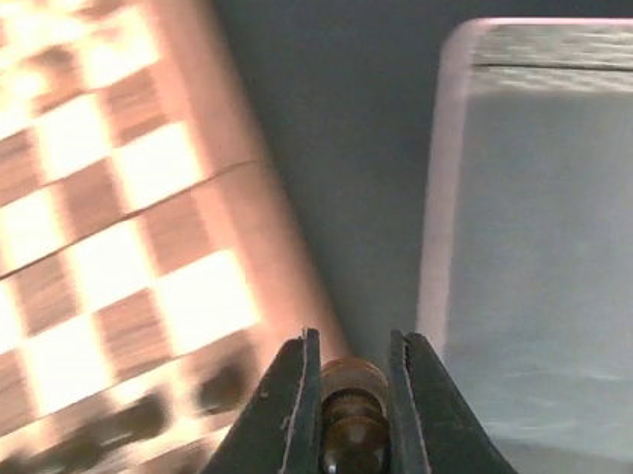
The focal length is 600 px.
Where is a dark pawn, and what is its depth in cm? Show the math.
Pixel: (223, 391)
Endpoints: (202, 410), (244, 373)
Apparent size = sqrt((244 - 202)^2 + (410 - 373)^2) = 56 px
Real size ≈ 2.1 cm
Distance from the camera = focal length * real size / apparent size = 600 * 2.1 / 56 = 22.5 cm
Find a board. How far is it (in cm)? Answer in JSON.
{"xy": [85, 282], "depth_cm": 23.4}
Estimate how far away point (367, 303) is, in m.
0.236
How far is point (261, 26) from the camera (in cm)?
26.9
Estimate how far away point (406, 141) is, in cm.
24.6
